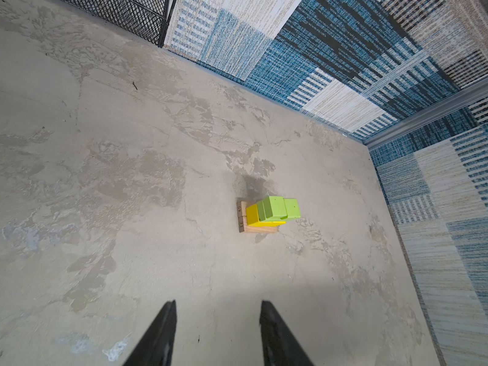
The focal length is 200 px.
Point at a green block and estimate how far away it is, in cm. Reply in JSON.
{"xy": [274, 206], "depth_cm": 31.0}
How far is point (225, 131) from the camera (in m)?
0.422
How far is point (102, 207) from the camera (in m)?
0.268
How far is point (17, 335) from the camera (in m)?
0.196
